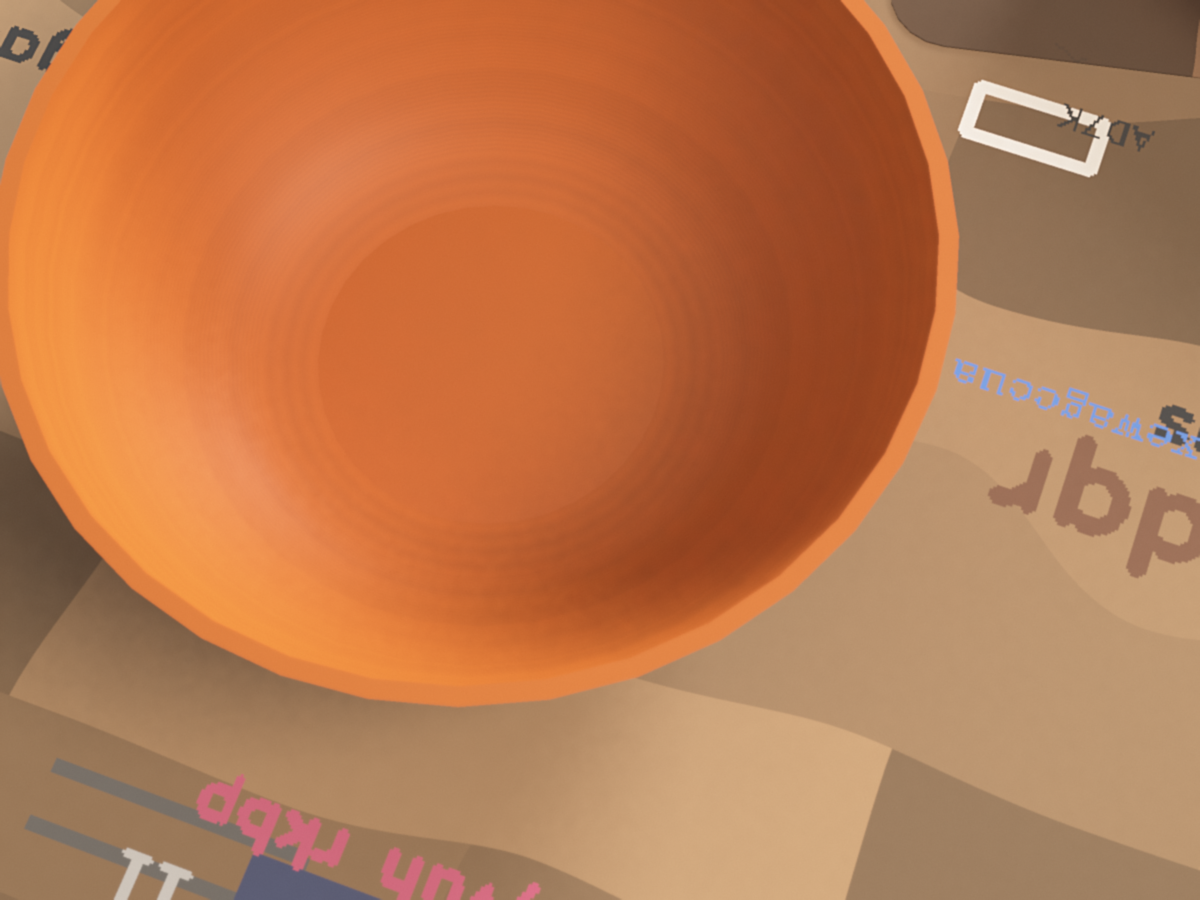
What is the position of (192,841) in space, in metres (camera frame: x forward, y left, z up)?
(0.373, 0.066, -0.063)

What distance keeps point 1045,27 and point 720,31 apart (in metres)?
0.071

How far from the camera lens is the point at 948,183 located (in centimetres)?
35.6

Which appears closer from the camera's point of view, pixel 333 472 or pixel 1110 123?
pixel 333 472

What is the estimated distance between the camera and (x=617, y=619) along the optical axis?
36.4 centimetres

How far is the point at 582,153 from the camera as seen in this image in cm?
40.9

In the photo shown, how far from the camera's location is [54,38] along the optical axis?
427 mm

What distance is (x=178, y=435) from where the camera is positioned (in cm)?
37.9

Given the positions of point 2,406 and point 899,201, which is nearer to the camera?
point 899,201

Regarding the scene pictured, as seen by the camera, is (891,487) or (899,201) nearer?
(899,201)

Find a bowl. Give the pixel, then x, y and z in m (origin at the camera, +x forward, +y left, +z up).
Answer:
[473,321], at (0.401, 0.022, 0.022)

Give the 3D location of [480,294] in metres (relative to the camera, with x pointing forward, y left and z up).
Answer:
(0.403, 0.021, 0.027)

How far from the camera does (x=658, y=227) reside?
1.331 feet

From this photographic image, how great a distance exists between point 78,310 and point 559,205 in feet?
0.290

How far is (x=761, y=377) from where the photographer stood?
0.389m

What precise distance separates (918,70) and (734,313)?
0.063 m

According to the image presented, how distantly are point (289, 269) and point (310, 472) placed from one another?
0.125ft

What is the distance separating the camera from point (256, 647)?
0.330 metres
